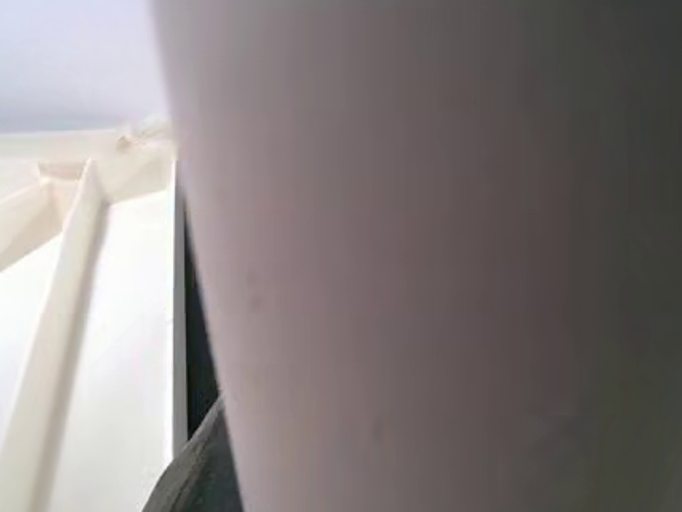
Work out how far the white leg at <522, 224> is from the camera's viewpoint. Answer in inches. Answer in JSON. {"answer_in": 1.8}
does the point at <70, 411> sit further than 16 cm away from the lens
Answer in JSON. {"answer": true}
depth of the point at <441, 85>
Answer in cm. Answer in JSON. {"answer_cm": 4.5}
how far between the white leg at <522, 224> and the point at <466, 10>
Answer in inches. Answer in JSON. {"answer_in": 0.6}
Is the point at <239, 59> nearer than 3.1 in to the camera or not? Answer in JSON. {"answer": true}
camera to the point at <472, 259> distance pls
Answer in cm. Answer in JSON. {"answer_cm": 4.7}
